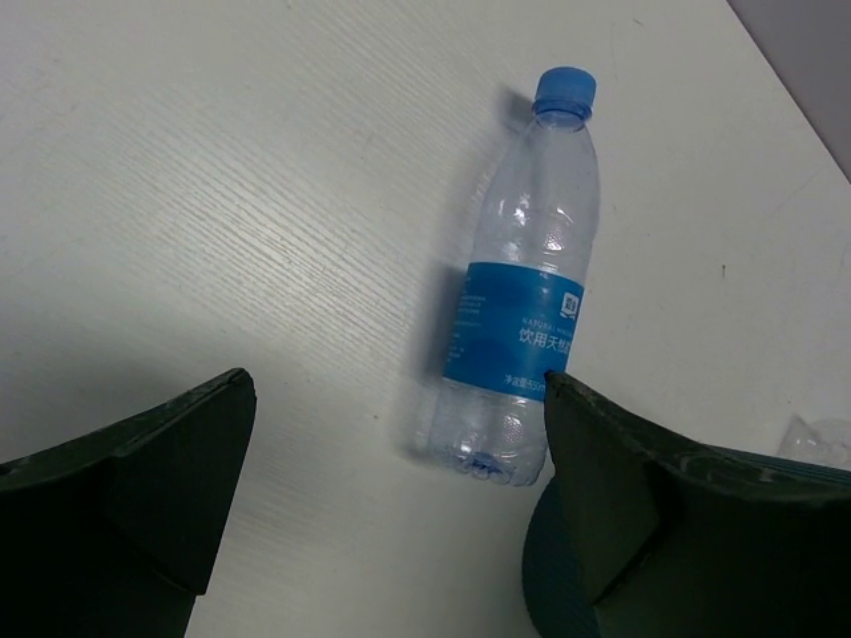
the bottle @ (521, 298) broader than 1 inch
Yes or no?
yes
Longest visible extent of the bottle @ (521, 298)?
The real-world length of the bottle @ (521, 298) comes to approximately 8.7 inches.
